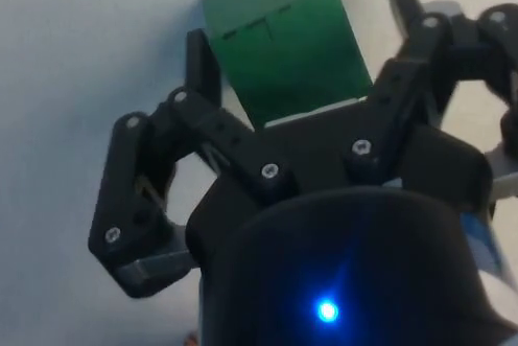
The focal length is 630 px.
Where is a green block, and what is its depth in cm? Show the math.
Position in the image: (284, 45)
Edge pixels: (220, 63), (346, 16)
Apparent size = sqrt((346 - 220)^2 + (63 - 16)^2) = 134 px
Actual size: about 4.8 cm
Distance from the camera = focal length * actual size / apparent size = 630 * 4.8 / 134 = 22.6 cm
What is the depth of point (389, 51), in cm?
29.1
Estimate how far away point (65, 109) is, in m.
0.293
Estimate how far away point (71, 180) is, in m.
0.311
